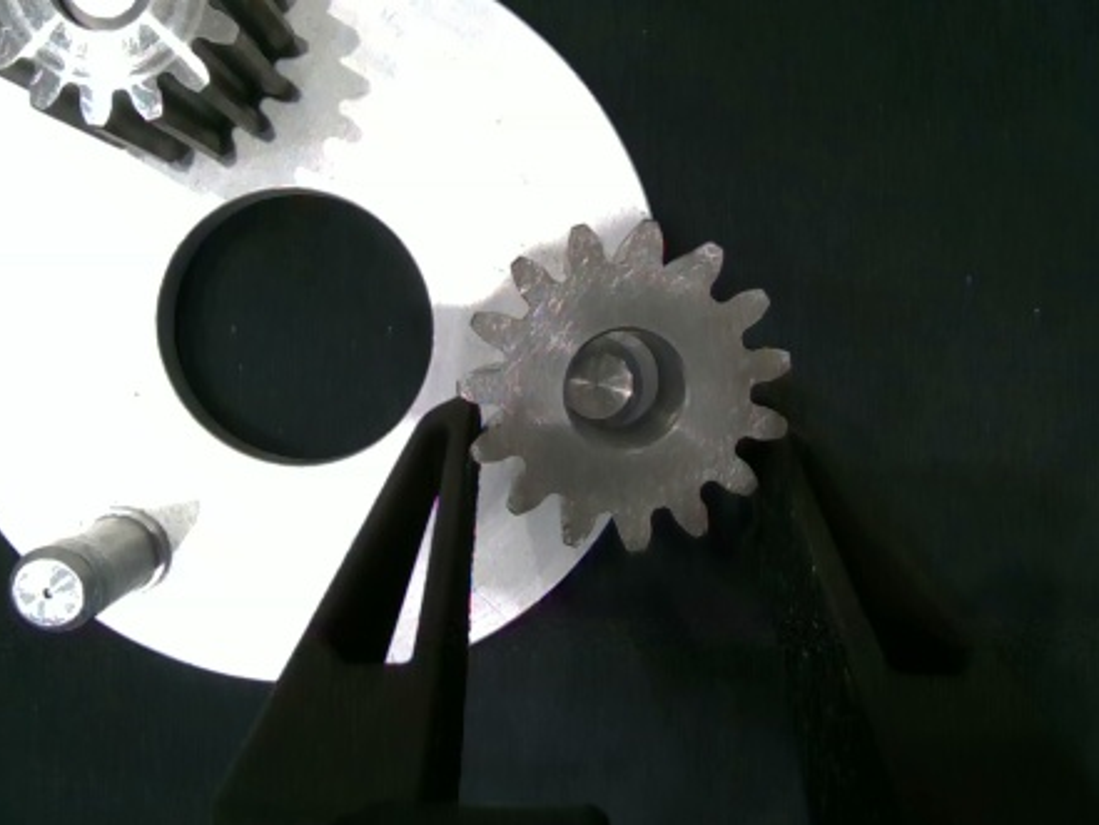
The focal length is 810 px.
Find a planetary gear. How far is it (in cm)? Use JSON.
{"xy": [611, 397], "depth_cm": 11.1}
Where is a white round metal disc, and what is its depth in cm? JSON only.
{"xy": [447, 128], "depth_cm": 14.2}
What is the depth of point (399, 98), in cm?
14.1
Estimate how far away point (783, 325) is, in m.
0.158
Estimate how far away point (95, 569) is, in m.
0.129
